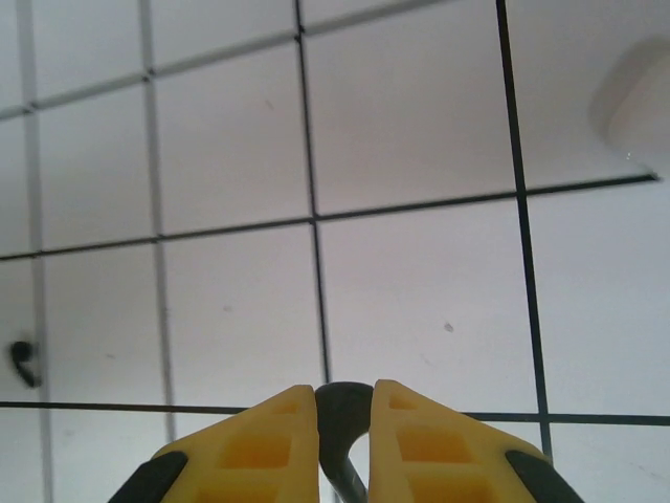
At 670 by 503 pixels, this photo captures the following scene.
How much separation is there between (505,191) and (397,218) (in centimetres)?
5.1

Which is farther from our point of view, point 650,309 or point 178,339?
point 178,339

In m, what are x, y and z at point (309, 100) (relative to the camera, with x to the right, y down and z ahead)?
(-0.013, -0.082, 0.218)

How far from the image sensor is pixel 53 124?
273mm

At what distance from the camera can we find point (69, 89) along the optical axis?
0.884ft

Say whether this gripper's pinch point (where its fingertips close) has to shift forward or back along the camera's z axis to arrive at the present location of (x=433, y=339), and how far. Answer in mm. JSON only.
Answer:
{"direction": "forward", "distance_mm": 104}

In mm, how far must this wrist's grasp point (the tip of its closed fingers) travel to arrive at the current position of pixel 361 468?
135

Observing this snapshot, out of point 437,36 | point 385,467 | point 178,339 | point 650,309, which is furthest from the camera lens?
point 178,339

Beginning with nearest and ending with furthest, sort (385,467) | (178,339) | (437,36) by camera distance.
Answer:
1. (385,467)
2. (437,36)
3. (178,339)

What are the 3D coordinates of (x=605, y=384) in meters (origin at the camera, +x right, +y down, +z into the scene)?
(0.116, 0.055, 0.175)

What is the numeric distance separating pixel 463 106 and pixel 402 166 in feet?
0.13

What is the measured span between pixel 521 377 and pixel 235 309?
148 mm

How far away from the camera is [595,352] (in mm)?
176

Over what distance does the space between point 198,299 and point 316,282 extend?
0.239ft

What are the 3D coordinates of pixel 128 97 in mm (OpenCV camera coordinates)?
(-128, -98, 255)

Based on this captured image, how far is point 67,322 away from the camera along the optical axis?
26.6 cm

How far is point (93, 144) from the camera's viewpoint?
263 mm

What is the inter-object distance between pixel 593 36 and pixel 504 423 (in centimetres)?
17.6

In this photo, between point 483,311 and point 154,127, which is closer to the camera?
point 483,311

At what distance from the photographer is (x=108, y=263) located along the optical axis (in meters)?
0.26

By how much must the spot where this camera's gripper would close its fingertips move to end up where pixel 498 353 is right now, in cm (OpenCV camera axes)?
(7.3, 1.0, 9.5)

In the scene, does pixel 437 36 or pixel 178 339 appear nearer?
pixel 437 36

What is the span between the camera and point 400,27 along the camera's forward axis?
20.4 centimetres

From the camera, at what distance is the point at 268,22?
0.23 m

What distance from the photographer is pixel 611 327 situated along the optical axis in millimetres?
174

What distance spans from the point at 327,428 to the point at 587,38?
0.20 m

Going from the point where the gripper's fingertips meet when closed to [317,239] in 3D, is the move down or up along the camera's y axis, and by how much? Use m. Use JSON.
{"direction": "up", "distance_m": 0.043}
